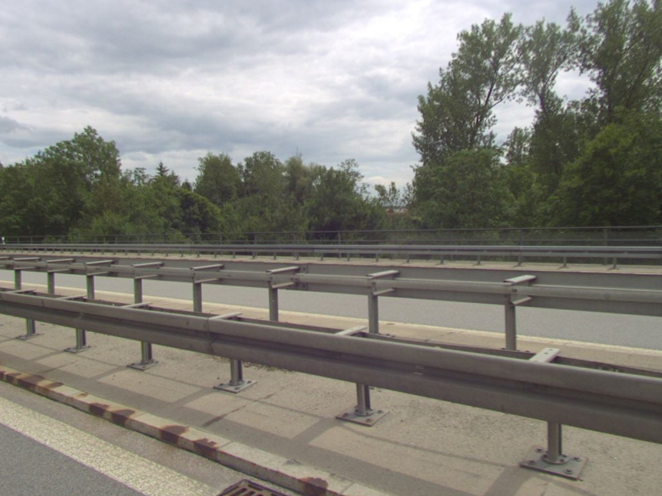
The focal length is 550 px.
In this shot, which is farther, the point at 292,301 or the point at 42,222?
the point at 42,222

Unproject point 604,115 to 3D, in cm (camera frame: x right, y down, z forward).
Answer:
(2694, -1273, 5578)

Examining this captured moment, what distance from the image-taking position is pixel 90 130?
73998 millimetres

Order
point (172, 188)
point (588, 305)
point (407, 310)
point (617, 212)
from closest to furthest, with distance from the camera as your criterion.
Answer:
point (588, 305) < point (407, 310) < point (617, 212) < point (172, 188)

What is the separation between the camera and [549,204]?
4324cm

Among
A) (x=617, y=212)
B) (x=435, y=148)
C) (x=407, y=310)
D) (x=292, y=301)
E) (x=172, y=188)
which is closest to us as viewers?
(x=407, y=310)

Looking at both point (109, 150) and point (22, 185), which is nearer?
point (22, 185)

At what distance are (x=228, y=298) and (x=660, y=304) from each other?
22.7 feet

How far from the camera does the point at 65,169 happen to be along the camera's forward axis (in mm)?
64852

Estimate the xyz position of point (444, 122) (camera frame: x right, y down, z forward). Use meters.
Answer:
(11.32, -12.35, 55.98)

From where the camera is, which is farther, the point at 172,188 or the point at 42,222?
the point at 172,188

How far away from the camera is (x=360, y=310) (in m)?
8.00

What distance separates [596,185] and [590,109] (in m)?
24.8

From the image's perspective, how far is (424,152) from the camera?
53.1 metres

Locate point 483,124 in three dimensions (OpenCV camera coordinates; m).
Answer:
(15.09, -11.92, 55.30)

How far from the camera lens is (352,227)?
248 ft

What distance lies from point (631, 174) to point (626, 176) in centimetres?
53

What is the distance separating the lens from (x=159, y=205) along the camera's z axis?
64.9m

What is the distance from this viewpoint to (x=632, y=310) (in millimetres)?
4379

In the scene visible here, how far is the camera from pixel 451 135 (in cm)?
5133

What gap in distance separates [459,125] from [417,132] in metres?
3.90

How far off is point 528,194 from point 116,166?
182ft

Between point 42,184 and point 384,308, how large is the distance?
222 feet
